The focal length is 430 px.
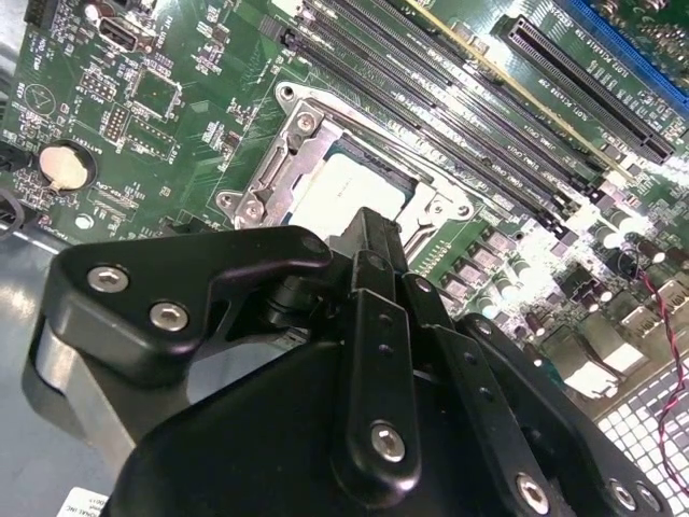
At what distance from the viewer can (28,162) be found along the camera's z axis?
0.189 meters

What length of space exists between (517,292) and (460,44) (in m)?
0.126

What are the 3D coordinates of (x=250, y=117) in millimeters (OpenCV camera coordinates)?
(-39, -59, 181)

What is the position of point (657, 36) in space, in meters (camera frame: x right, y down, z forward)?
(0.102, -0.071, 0.137)

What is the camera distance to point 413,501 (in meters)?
0.063

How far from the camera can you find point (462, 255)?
213mm

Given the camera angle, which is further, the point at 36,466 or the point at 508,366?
the point at 36,466

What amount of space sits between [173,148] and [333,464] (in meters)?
0.165

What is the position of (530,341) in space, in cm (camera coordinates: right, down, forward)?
(10.6, 4.9, 24.0)

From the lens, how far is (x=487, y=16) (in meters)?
0.163

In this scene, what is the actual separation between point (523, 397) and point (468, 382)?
0.025 m

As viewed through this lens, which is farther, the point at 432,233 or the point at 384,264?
the point at 432,233

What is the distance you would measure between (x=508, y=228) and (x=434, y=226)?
0.038m

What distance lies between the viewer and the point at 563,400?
9.9 centimetres

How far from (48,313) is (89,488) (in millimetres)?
103

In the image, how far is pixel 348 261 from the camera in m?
0.125

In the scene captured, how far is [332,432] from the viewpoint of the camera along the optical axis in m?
0.067

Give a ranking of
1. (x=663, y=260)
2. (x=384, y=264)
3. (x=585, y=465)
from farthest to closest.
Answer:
(x=663, y=260) > (x=384, y=264) > (x=585, y=465)

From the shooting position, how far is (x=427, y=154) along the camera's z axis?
187 mm

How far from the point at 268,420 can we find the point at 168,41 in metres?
0.161

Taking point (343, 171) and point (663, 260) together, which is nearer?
point (343, 171)

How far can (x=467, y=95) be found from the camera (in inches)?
6.89

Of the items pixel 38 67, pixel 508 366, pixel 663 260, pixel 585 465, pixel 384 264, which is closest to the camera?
pixel 585 465
